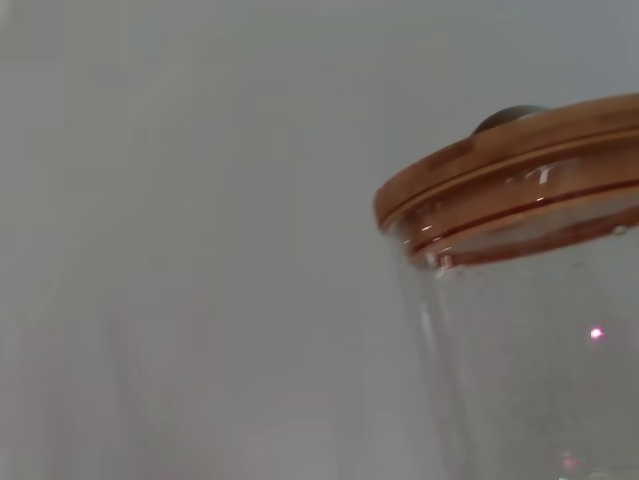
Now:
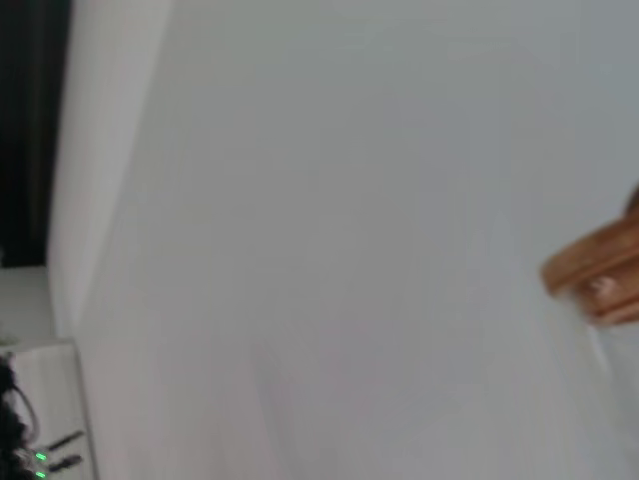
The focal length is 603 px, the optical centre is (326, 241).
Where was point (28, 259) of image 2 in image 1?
out of view
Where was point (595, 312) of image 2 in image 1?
[415, 247]
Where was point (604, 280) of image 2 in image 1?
[428, 210]
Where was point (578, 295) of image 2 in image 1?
[403, 228]
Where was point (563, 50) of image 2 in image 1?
out of view
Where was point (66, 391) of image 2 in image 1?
out of view
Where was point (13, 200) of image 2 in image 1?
out of view
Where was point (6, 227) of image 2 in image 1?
out of view
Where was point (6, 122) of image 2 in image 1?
out of view
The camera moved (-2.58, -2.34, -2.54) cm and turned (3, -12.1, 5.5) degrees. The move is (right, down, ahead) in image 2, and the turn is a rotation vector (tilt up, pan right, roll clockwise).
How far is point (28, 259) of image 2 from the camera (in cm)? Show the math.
Match in image 1: out of view, so can't triangulate
Estimated depth ≈ 561.7 cm
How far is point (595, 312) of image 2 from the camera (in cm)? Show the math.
Match in image 1: (415, 247)
Lens distortion: small
With the camera's turn undone = (415, 247) rotated by (-3, 12.1, -5.5) degrees = (553, 264)
Parallax in y = 264 - 312 = -48 px
Pixels from centre = 264 - 241 = 23 px
Depth = (focal length * move down - pixels from centre * move ahead) / parallax = (603 * (-2.34) - 23 * (-2.54)) / (-48) = (-1411.02 - (-58.42)) / (-48) = -1352.6 / (-48) = 28.2 cm
